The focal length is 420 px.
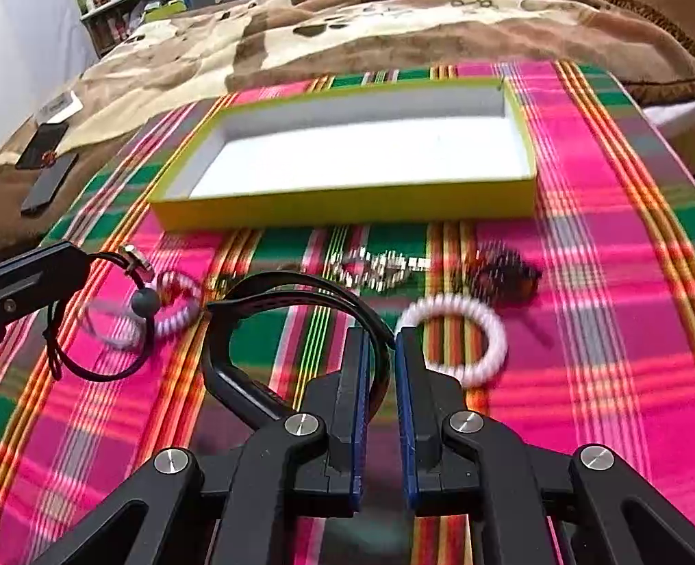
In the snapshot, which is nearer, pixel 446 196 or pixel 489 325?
pixel 489 325

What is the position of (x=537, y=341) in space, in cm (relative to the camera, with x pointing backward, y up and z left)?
(-19.3, -3.1, -9.3)

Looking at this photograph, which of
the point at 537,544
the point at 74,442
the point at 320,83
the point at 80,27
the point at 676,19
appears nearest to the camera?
the point at 537,544

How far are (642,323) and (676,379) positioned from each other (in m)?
0.037

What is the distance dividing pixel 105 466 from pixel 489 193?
274 mm

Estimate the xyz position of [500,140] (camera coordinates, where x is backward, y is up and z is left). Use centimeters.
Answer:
(-30.9, 11.3, -12.2)

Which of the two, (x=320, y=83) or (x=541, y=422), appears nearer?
(x=541, y=422)

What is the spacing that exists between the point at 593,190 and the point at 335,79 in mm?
328

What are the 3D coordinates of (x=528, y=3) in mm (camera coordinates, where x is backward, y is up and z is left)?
(-737, 628, -408)

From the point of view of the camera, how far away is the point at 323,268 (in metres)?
0.256

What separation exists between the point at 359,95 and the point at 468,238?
18.9cm

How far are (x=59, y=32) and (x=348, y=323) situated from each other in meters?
2.511

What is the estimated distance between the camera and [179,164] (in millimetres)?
333

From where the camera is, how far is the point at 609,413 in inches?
6.23

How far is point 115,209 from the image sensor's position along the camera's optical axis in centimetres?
36.5

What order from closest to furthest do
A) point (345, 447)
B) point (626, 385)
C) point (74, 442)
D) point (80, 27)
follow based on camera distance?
point (345, 447)
point (626, 385)
point (74, 442)
point (80, 27)

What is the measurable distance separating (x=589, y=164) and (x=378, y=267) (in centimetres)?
18.1

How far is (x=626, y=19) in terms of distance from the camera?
1.803 feet

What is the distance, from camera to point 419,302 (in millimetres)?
215

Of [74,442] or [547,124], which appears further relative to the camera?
[547,124]

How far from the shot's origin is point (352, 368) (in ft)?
0.329

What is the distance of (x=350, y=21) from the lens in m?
0.771

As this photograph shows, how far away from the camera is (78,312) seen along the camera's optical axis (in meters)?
0.276
